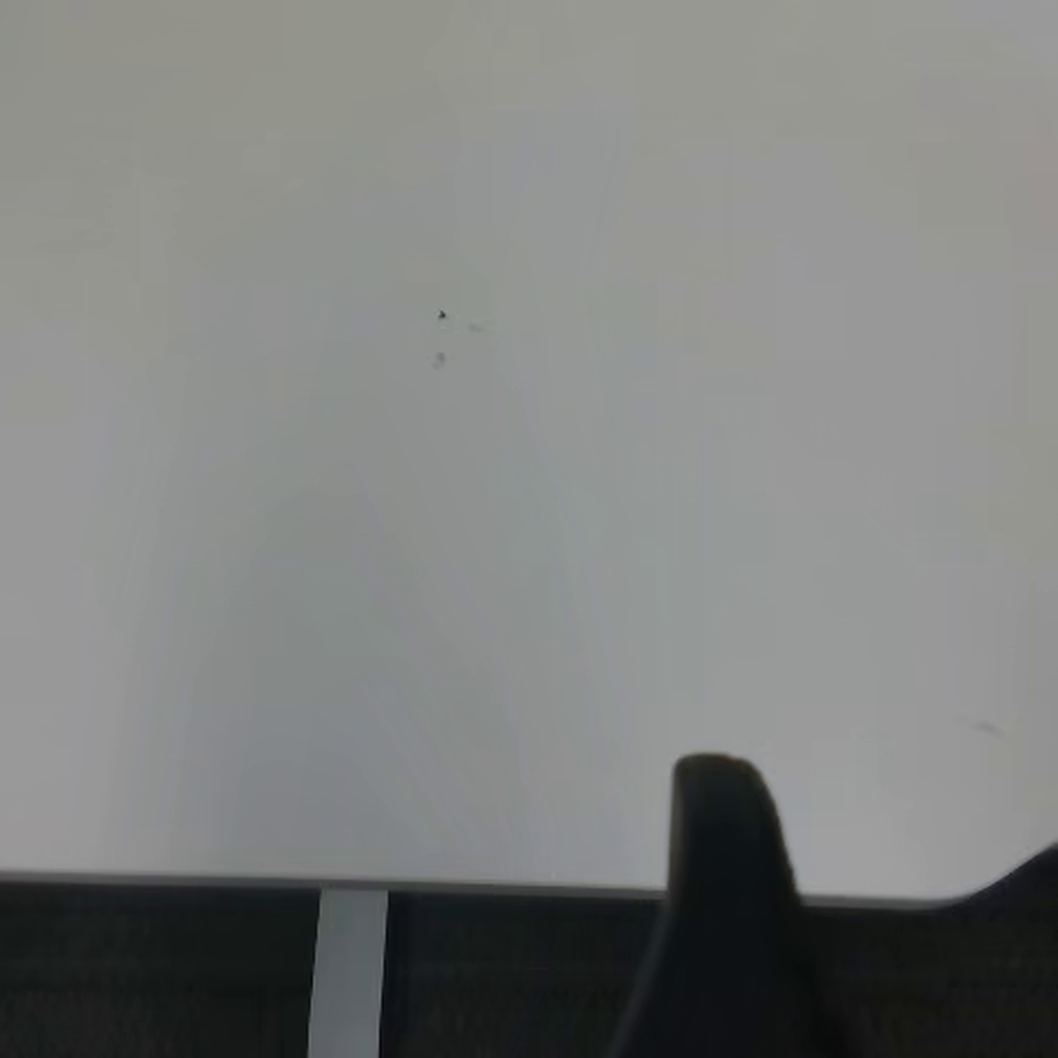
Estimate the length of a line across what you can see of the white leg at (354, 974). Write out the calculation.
Real span ≈ 6.2 cm
Edge pixels: (314, 972), (382, 976)
Span in the image = sqrt((382 - 314)^2 + (976 - 972)^2) = 68 px
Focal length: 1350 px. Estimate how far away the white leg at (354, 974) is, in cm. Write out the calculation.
Distance from the camera = focal length * real span / span in the image = 1350 * 6.2 / 68 = 123.1 cm
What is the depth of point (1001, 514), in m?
0.515
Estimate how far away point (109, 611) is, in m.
0.493
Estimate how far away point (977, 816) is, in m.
0.462
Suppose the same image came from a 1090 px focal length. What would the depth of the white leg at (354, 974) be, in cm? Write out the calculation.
Distance from the camera = focal length * real span / span in the image = 1090 * 6.2 / 68 = 99.4 cm
